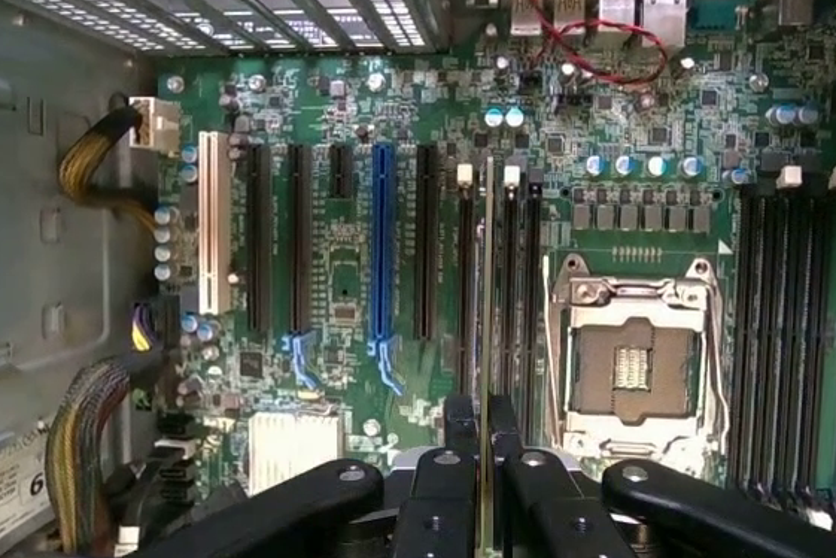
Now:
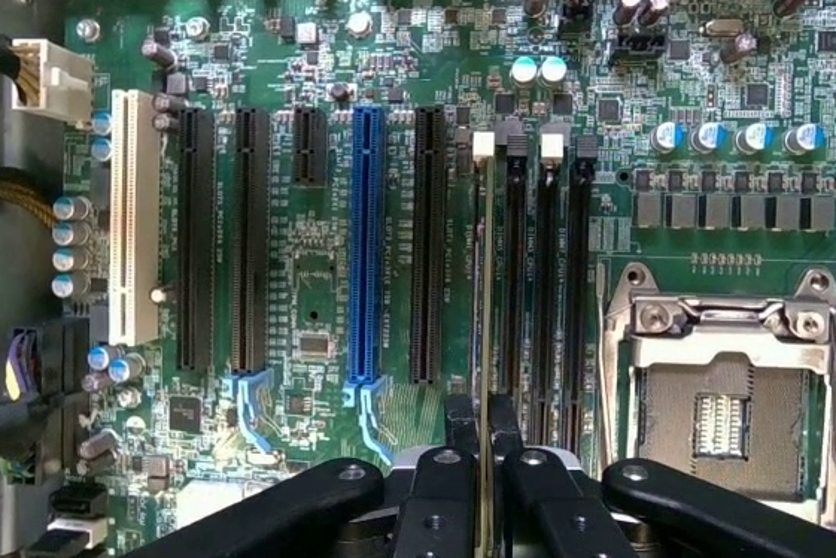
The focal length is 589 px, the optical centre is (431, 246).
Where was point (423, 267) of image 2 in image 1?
[423, 257]
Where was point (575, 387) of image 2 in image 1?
[530, 341]
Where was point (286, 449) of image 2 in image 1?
[325, 389]
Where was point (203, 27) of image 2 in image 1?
[261, 82]
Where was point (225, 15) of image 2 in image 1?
[277, 74]
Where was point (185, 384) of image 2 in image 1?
[251, 342]
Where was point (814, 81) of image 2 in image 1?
[699, 125]
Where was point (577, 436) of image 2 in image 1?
[532, 377]
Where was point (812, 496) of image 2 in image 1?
[694, 414]
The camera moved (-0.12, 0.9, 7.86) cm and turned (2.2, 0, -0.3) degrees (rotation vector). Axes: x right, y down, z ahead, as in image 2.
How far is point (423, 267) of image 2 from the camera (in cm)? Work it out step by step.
Match in image 1: (423, 257)
Lens distortion: small
With the camera's turn undone = (423, 257) rotated by (-2.2, 0, 0.3) degrees = (423, 280)
Disparity in y = 280 - 267 = 13 px
Pixels from centre = 280 - 246 = 34 px
Depth = (focal length * move down - pixels from centre * move ahead) / disparity = (589 * 0.9 - 34 * 7.86) / 13 = (530.1 - 267.24) / 13 = 262.86 / 13 = 20.2 cm
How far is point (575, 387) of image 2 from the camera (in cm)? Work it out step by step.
Match in image 1: (530, 341)
Lens distortion: small
With the camera's turn undone = (530, 341) rotated by (-2.2, 0, 0.3) degrees = (530, 365)
Disparity in x = 530 - 575 = -45 px
Pixels from centre = 530 - 431 = 99 px
Depth = (focal length * move right - pixels from centre * move ahead) / disparity = (589 * (-0.12) - 99 * 7.86) / (-45) = (-70.68 - 778.14) / (-45) = -848.82 / (-45) = 18.9 cm
